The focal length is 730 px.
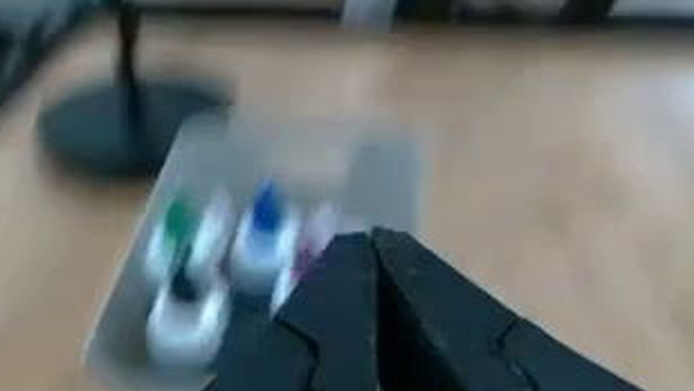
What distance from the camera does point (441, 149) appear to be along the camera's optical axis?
0.55 m

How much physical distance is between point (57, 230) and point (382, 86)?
0.987 feet

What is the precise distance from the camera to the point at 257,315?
298 millimetres

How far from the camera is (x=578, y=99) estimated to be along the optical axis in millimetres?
618

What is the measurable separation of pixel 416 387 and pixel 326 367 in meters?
0.02

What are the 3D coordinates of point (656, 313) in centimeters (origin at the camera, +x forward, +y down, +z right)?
(42.0, 6.3, 16.9)

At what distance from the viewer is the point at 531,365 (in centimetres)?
6.7

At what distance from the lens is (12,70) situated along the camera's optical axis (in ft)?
2.03

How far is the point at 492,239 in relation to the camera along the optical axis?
0.47m

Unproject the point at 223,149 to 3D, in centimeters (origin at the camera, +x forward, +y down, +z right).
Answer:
(41.1, -2.7, -7.1)

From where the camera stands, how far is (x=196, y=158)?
0.41 m

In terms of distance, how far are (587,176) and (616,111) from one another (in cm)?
10.7

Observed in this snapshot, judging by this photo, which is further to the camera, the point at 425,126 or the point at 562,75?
the point at 562,75

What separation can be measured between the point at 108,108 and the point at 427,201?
0.819ft

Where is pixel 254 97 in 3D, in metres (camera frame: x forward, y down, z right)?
(0.615, -0.084, -0.079)

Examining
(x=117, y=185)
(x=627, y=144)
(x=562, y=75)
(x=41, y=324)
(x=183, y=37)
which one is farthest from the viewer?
(x=183, y=37)

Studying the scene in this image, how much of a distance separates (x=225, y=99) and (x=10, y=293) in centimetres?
21.7

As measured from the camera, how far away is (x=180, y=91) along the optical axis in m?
0.57

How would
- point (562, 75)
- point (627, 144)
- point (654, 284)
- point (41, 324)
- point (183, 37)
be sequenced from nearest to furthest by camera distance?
point (41, 324)
point (654, 284)
point (627, 144)
point (562, 75)
point (183, 37)

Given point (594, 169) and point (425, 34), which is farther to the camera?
point (425, 34)

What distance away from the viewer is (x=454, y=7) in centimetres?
73.5

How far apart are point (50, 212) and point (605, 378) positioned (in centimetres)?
46.9
